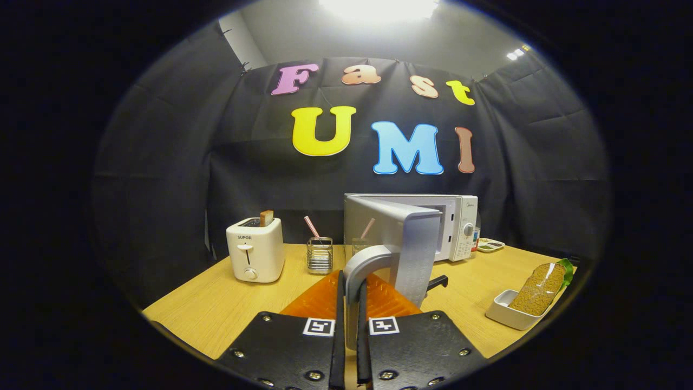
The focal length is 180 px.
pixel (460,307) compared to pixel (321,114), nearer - pixel (460,307)
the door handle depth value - 0.126 m
